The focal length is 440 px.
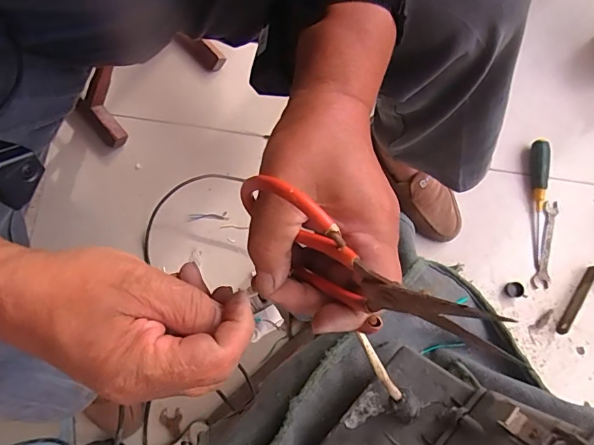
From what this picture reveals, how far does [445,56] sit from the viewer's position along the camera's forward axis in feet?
1.196

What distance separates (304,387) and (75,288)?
28.6cm

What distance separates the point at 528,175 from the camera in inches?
33.25

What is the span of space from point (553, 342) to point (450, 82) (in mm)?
570

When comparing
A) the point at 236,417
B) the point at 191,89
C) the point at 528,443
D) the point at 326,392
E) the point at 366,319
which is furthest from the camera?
the point at 191,89

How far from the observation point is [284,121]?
0.845 ft

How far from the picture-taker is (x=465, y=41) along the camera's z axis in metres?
0.356

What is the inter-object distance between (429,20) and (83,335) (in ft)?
1.055

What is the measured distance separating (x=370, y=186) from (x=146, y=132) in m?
0.670

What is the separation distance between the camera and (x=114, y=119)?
2.602 ft

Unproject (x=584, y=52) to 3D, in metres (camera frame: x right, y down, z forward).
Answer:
(0.605, -0.360, 0.976)

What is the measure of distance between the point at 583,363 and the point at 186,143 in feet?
2.582

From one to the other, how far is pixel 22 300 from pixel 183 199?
0.580m

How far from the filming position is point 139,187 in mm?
801

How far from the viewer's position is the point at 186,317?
0.748ft

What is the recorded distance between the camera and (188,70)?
2.685ft

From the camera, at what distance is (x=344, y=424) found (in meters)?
0.406

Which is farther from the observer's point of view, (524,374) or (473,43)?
(524,374)

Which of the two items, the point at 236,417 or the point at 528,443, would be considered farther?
the point at 236,417

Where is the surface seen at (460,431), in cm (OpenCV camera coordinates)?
(12.8, 16.4, 35.7)

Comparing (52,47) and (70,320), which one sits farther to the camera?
(52,47)

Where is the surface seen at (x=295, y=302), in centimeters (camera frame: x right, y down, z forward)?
(-0.1, 4.6, 25.6)

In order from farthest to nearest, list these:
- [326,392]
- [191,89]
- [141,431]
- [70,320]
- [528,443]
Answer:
[191,89], [141,431], [326,392], [528,443], [70,320]
